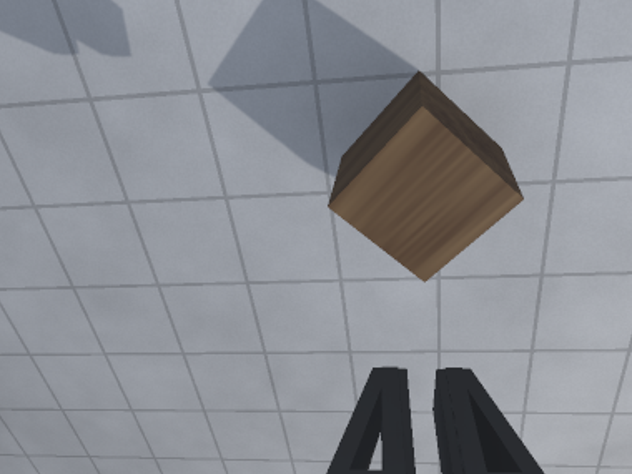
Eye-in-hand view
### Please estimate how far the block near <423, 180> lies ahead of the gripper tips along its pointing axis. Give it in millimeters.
Only counting the approach direction, the block near <423, 180> is forward of the fingertip plane by 45 millimeters.

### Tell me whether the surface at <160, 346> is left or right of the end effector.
Measured against the claw, the surface at <160, 346> lies left.

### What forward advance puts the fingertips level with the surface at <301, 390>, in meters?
The remaining forward travel before the fingers are even with the surface at <301, 390> is 0.088 meters.

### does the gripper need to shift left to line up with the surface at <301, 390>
Yes.

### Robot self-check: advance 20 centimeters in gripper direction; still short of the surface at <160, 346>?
No.

